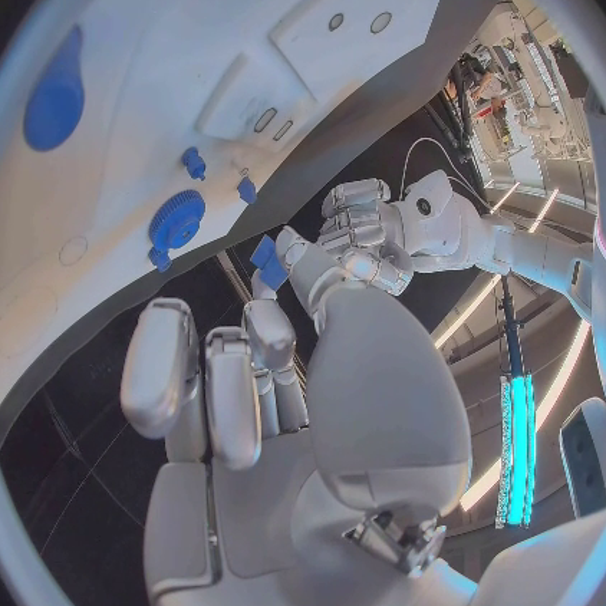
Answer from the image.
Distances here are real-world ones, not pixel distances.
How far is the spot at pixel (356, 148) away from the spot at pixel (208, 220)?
437 millimeters
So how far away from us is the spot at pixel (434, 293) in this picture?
1220 millimeters
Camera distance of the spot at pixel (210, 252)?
348 millimeters
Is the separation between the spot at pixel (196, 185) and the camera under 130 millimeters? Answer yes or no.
no
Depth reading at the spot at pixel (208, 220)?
240 millimeters
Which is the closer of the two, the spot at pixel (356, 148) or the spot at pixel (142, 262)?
the spot at pixel (142, 262)
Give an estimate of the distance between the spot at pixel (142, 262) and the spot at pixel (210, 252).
179 millimeters
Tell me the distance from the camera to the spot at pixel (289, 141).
217 millimeters
